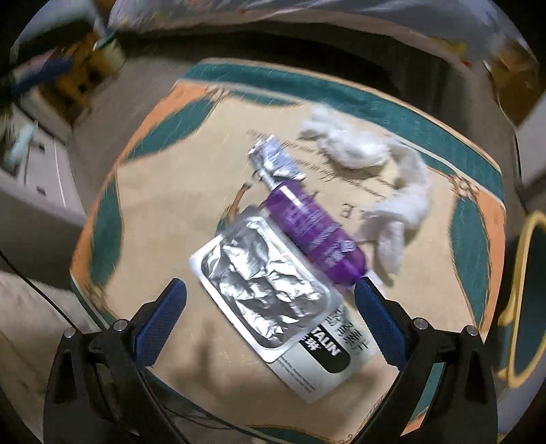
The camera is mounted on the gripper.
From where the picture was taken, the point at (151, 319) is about 0.071 meters away.
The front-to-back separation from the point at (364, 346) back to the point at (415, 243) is 0.034 meters.
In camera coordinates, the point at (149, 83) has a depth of 0.653 meters.
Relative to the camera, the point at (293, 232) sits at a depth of 0.149 meters.
